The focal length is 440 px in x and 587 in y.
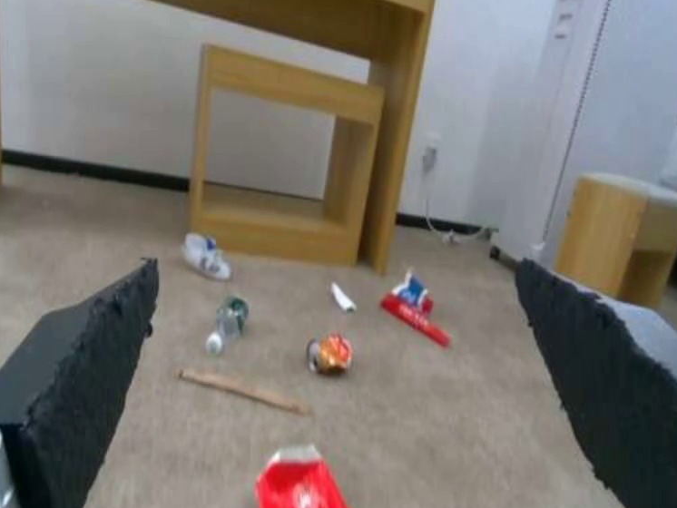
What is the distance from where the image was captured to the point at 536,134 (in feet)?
6.44

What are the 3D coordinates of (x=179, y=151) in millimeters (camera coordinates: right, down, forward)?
(-695, -335, 1864)

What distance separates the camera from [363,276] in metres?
1.52

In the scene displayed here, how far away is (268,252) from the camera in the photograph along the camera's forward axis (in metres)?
1.45

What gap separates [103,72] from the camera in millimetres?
1702

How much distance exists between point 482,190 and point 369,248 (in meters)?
1.05

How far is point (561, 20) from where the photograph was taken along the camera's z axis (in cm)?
189.6

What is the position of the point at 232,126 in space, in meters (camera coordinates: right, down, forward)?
(-0.467, -0.422, 1.907)

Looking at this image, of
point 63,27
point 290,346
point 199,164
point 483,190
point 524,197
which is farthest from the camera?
point 483,190

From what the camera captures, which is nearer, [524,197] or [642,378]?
[642,378]

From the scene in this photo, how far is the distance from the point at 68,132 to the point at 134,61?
34.7cm

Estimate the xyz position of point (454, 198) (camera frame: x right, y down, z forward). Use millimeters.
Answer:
(612, -221, 2378)

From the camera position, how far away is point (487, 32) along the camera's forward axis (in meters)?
2.22

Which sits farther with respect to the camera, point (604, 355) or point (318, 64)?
point (318, 64)

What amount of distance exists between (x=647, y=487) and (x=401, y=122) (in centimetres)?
145.4

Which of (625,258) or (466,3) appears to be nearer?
(625,258)

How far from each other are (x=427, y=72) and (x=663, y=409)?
2.23 metres

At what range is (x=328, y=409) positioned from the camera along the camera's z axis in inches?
33.65

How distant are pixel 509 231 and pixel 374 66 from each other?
2.855 feet

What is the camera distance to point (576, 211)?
63.68 inches

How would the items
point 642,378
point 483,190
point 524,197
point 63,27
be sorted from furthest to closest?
point 483,190 → point 524,197 → point 63,27 → point 642,378

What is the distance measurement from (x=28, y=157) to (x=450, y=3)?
1.92 meters

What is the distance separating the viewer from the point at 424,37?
142.8 cm
